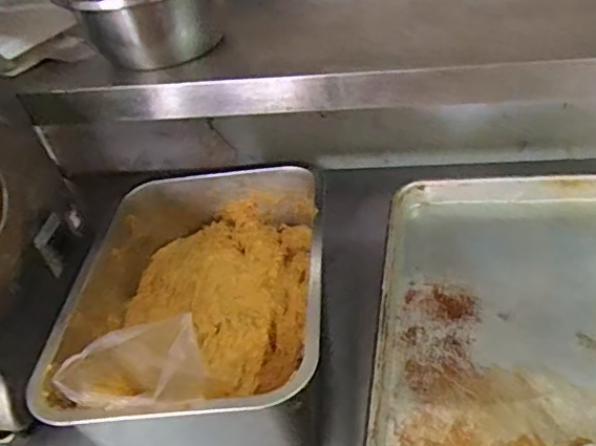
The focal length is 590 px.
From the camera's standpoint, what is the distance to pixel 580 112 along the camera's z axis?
2.952 ft

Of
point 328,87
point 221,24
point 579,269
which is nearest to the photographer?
point 579,269

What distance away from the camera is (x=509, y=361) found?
1.665 ft

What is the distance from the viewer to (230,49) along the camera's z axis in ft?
2.422

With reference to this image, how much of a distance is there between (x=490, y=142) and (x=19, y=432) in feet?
2.514

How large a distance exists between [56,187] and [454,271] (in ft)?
1.601

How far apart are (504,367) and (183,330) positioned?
0.904ft

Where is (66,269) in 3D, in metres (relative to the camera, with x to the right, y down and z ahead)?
(-0.273, 0.055, 0.737)

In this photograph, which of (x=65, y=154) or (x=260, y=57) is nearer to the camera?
(x=260, y=57)

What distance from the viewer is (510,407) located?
0.474 m

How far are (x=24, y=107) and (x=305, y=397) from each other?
1.497 ft

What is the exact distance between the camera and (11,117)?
0.685 metres

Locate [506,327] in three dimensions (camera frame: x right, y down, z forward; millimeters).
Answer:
(194, 98, 537)

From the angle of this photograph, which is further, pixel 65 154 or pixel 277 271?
pixel 65 154

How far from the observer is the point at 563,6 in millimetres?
649

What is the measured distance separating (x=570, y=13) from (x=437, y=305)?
357 millimetres

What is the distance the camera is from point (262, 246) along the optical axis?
2.526ft

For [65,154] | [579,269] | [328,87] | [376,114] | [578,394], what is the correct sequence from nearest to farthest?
[578,394] < [579,269] < [328,87] < [376,114] < [65,154]

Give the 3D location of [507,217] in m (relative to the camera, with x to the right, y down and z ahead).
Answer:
(0.237, -0.006, 0.655)

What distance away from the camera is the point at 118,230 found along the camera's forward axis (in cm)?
73.6

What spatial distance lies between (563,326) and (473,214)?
0.182 m

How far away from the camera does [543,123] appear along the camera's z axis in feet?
3.030

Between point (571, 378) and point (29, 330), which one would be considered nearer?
point (571, 378)
